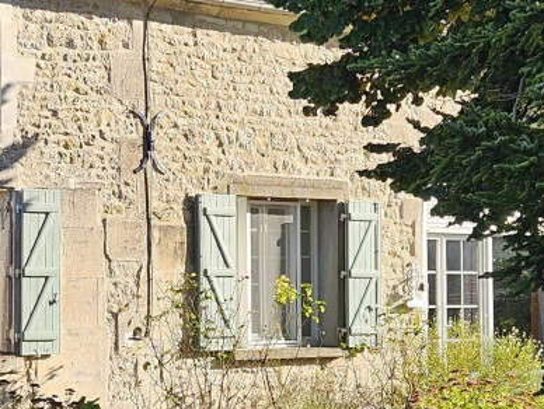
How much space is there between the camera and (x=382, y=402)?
13.9 meters

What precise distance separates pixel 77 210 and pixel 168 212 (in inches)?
36.7

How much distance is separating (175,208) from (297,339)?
6.22ft

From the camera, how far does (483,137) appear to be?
21.4 ft

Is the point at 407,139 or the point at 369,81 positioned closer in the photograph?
the point at 369,81

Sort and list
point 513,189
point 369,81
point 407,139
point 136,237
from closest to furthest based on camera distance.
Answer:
point 513,189 → point 369,81 → point 136,237 → point 407,139

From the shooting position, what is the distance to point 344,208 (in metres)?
14.0

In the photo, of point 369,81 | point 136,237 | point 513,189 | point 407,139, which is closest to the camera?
point 513,189

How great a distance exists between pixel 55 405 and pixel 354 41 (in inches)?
188

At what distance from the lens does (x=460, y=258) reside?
15564 millimetres

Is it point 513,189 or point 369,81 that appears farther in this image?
point 369,81

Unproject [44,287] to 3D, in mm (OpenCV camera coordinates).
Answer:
(-1834, 673, 11677)

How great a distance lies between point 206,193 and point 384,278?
2.42m

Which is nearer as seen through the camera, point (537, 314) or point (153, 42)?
point (153, 42)

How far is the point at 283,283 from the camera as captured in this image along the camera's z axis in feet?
43.1

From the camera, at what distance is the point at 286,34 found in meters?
13.9

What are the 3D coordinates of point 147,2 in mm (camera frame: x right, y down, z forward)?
(-1074, -1756, 12649)

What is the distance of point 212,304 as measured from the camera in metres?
12.8

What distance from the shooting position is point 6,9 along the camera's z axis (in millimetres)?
11740

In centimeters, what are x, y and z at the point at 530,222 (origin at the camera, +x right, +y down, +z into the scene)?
(120, 8, 695)

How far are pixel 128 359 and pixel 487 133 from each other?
647cm

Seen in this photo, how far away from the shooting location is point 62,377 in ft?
39.1

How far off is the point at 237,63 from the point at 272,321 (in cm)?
241
